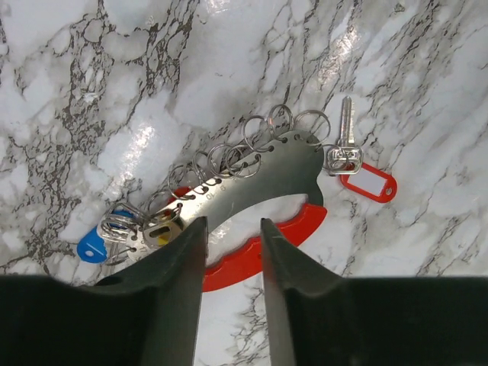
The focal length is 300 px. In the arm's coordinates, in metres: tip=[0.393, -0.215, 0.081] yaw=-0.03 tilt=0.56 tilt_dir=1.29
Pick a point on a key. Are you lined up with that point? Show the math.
Key: at (338, 160)
Spot straight below the gripper: (223, 185)
Offset right in the picture ≈ 0.083 m
Offset up in the picture ≈ 0.014 m
Picture right, in the arm's axes = (cos(yaw), sin(yaw)) = (cos(-0.03), sin(-0.03)) = (1.000, -0.030)
Picture up, in the arm's axes = (-sin(yaw), cos(yaw)) = (0.030, 1.000)
Move = offset right × picture right + offset up × picture up = 0.083 × (1.000, -0.030) + 0.014 × (0.030, 1.000) = (0.083, 0.012) m
New position = tip + move = (0.393, -0.215) + (0.083, 0.012) = (0.476, -0.203) m
Distance to move = √(0.083² + 0.012²) = 0.084 m
Lined up (within 0.02 m)? 0.084 ≥ 0.02, so no
